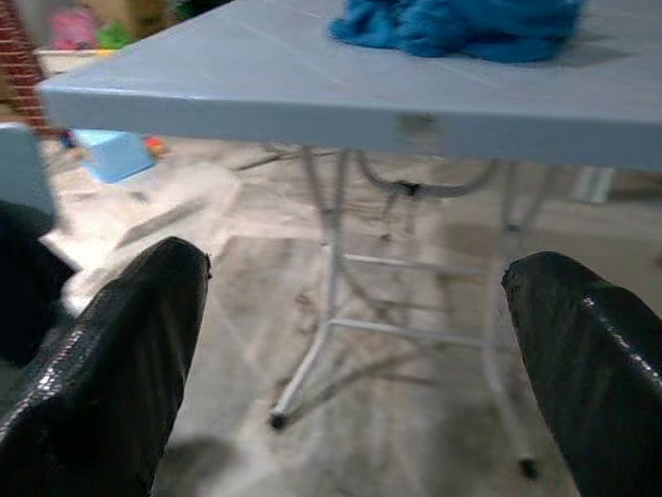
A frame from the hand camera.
**Question:** What's the depth of the spot at column 474, row 471 in this frame? Measure in meters. Round it. Answer in JSON.
**Answer:** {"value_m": 0.87}

**Question:** Let me know the depth of the spot at column 529, row 445. Measure in meters. Round it. Answer in JSON.
**Answer:** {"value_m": 0.90}

**Question:** Give me the range from the camera to the spot at column 270, row 432. Measure in meters. Round it. Answer in JSON.
**Answer:** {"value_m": 0.95}

**Question:** Depth of the spot at column 410, row 55 from the viewer? Measure in meters. Round it. Answer in JSON.
**Answer:** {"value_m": 0.49}

**Question:** Determine whether the spot at column 91, row 80 is positioned at a distance of less than 1m from the camera. Answer in JSON.
**Answer:** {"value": true}

